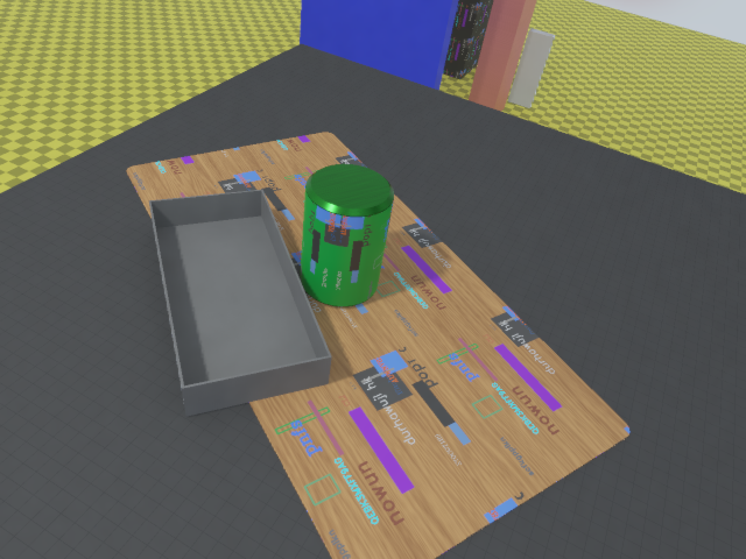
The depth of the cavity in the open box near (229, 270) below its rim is 0.03 m.
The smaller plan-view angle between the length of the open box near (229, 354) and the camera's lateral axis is 69°.
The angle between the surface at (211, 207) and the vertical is 0°.
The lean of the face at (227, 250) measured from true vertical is 90°.
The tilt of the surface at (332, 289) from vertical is 0°.
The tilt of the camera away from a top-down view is 48°.
